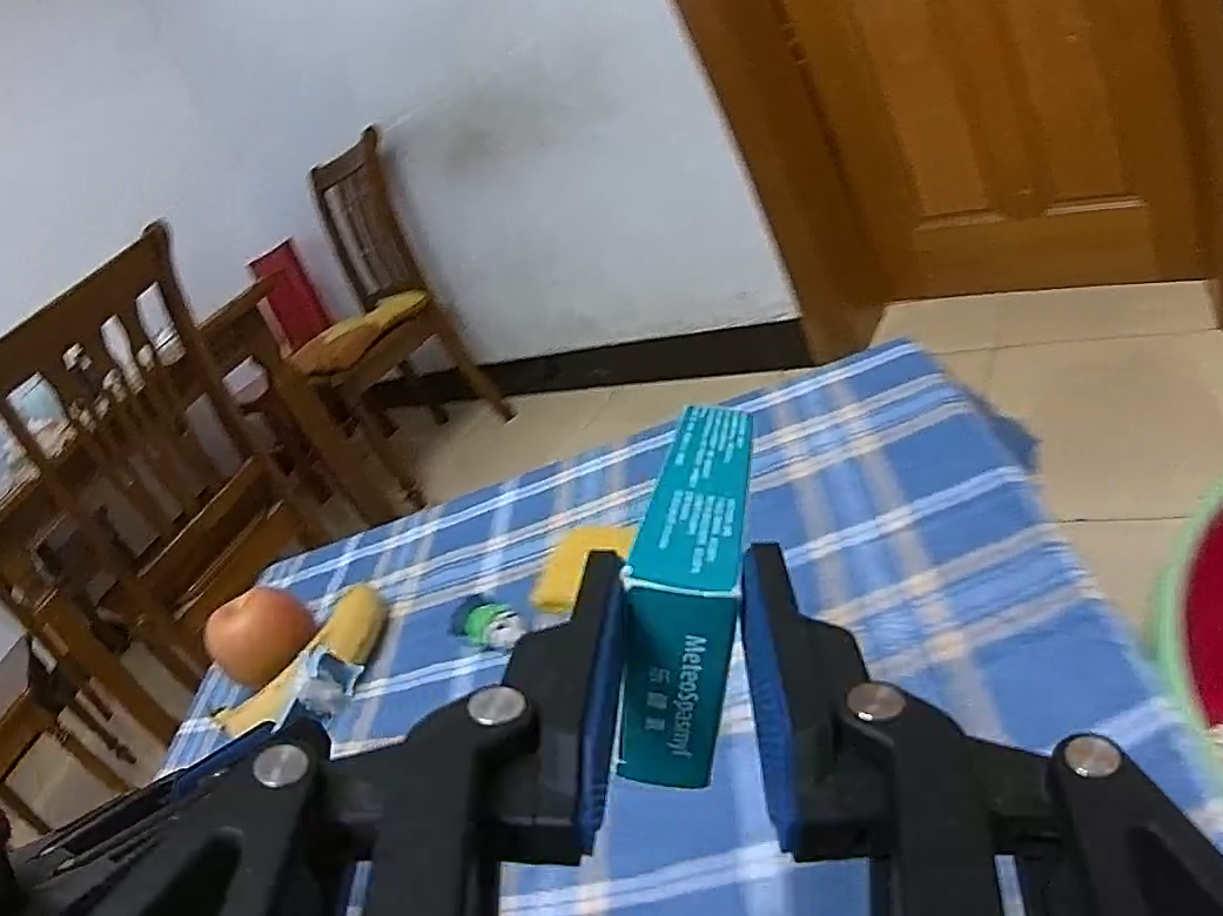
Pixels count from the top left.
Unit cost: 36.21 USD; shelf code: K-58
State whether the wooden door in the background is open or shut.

The wooden door is shut.

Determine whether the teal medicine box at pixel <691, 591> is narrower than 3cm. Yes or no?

Yes

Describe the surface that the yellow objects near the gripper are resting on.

They are resting on a surface covered with a blue and white plaid cloth.

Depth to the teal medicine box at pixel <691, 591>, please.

Roughly 11cm

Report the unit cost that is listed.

36.21 USD

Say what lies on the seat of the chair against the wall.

A yellow and orange cushion lies on the seat of the chair.

